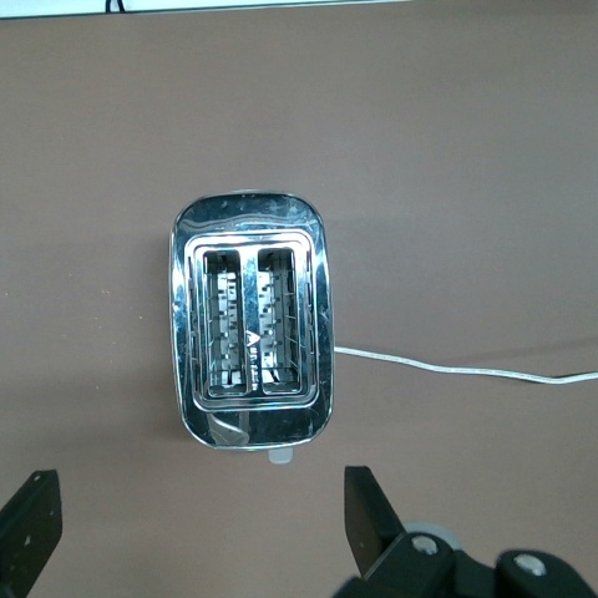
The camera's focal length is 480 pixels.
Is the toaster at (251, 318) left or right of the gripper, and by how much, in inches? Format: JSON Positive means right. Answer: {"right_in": 1.1}
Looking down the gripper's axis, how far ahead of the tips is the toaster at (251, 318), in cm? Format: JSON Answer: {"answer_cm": 30.0}
